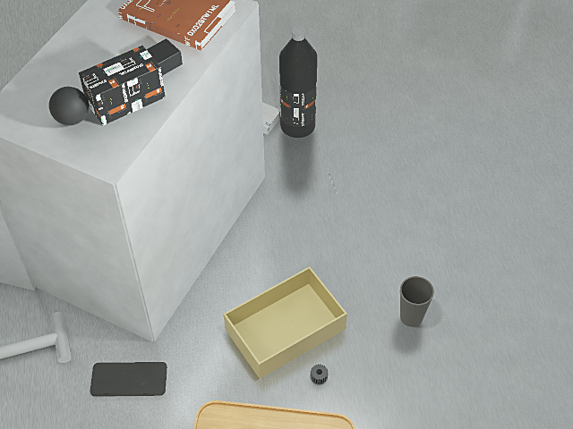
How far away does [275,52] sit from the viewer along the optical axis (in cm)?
247.2

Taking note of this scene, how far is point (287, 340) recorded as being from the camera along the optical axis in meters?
1.949

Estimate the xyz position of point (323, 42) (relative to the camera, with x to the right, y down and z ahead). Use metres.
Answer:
(0.100, -0.464, 2.493)

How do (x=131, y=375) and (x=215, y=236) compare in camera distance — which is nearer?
(x=131, y=375)

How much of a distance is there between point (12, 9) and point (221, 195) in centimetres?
100.8

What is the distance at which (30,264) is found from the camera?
195.0cm

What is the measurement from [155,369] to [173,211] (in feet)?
1.151

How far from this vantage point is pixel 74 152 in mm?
1565

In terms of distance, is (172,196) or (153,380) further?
(153,380)

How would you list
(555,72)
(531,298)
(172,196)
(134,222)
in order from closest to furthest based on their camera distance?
(134,222), (172,196), (531,298), (555,72)

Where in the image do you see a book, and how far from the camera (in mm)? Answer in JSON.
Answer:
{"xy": [180, 18], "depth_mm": 1735}

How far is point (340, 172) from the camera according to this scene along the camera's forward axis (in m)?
2.223

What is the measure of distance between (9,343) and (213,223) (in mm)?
498

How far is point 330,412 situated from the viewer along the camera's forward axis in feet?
6.040

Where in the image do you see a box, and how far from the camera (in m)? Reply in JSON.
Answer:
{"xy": [123, 85], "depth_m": 1.559}

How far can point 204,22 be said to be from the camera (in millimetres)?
1727

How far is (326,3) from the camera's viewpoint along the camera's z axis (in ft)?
8.491

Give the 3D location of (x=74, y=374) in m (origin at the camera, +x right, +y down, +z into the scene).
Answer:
(-0.436, 0.331, 1.906)

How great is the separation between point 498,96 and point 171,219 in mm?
1011
